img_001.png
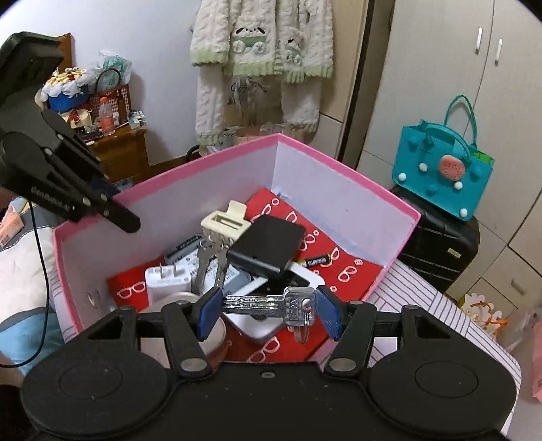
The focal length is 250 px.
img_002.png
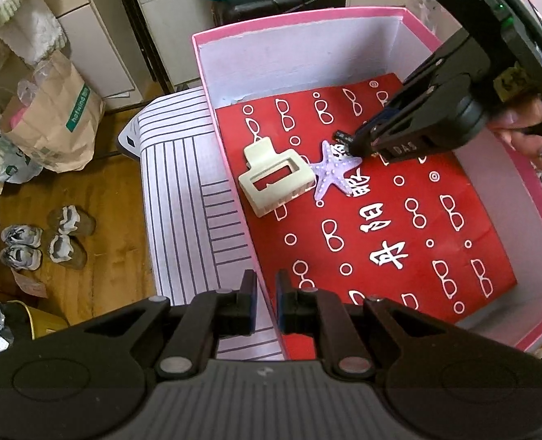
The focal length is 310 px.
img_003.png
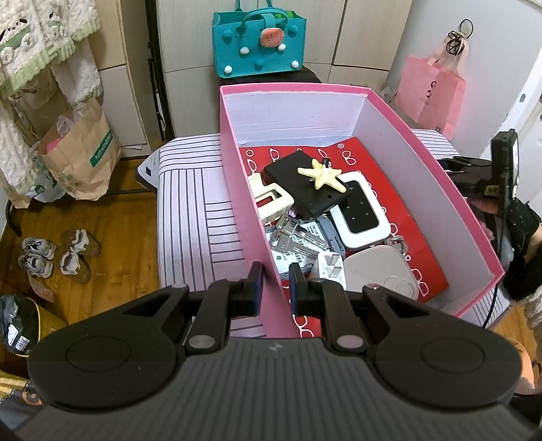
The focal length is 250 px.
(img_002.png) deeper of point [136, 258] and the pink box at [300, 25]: point [136, 258]
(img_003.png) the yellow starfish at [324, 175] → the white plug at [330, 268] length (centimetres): 10.9
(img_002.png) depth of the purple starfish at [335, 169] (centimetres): 26.1
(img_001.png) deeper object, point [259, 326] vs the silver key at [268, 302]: point [259, 326]
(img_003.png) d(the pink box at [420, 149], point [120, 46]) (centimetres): 110.6
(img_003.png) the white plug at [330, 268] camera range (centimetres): 21.1
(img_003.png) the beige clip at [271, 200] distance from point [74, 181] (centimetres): 90.4
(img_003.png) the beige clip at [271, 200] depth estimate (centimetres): 27.6
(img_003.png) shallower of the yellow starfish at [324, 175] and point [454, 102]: yellow starfish at [324, 175]
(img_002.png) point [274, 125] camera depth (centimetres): 28.0
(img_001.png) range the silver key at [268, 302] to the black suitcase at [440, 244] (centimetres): 75.2
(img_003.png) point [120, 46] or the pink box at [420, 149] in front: pink box at [420, 149]
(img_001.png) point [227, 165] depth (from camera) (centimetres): 28.8
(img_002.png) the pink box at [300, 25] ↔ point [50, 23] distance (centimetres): 97.7
